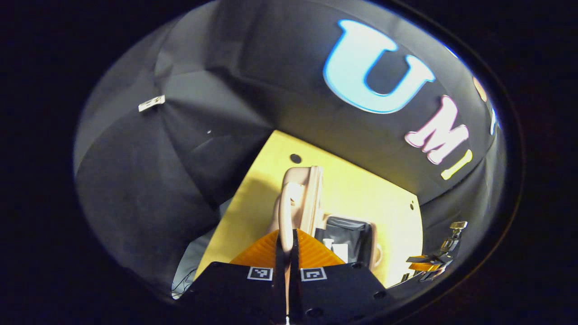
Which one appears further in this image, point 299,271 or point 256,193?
point 256,193

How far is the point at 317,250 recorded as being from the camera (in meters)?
0.091

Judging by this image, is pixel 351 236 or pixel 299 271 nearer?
pixel 299 271

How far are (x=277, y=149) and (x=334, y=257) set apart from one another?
1.740 feet

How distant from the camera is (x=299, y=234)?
119 mm

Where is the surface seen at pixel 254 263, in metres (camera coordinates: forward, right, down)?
(0.073, -0.023, 0.075)

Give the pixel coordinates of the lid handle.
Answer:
(284,216)

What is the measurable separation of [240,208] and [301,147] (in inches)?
15.20

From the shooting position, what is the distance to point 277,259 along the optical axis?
7.9 cm

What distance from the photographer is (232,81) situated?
375 millimetres

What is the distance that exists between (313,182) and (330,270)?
0.146 meters

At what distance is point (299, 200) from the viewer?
18.5 cm

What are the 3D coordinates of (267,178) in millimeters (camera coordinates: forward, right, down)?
(496, -76, 52)

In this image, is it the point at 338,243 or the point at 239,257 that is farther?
the point at 338,243

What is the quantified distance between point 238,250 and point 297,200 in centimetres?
30.2

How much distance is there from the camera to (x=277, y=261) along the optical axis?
7.7cm

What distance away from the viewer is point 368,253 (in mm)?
330

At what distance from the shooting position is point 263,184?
477mm
